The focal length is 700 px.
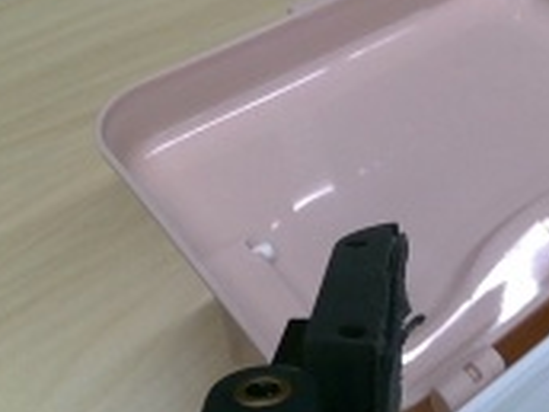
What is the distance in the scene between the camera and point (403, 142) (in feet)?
0.887

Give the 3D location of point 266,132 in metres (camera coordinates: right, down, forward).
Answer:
(-0.002, -0.028, 0.279)

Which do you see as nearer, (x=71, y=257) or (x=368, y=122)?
(x=368, y=122)

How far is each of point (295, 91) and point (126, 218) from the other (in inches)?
4.65

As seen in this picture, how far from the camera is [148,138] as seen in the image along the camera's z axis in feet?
0.892

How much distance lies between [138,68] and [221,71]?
0.498ft

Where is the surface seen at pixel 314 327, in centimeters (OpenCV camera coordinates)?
(0.5, 1.4, 7.9)

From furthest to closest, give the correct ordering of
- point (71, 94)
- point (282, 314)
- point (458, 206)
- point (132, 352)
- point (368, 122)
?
point (71, 94) → point (132, 352) → point (368, 122) → point (458, 206) → point (282, 314)

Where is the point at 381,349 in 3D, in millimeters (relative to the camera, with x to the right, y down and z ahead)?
(12, 16, 77)

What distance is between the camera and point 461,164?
10.19 inches

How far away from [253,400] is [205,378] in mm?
246

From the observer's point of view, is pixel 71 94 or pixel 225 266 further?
pixel 71 94

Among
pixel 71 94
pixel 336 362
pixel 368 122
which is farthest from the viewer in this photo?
pixel 71 94

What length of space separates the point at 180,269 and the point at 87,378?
2.45 inches

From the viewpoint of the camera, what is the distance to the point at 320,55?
0.294m

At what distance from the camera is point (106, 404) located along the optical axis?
30.7 centimetres

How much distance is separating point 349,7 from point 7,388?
8.36 inches

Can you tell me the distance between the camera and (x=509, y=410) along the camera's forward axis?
17.5 cm

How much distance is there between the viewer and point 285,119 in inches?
11.10

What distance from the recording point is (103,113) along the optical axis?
257mm

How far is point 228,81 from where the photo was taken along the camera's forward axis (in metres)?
0.280

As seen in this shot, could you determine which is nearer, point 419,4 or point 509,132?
point 509,132

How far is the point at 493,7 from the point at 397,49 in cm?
5.5
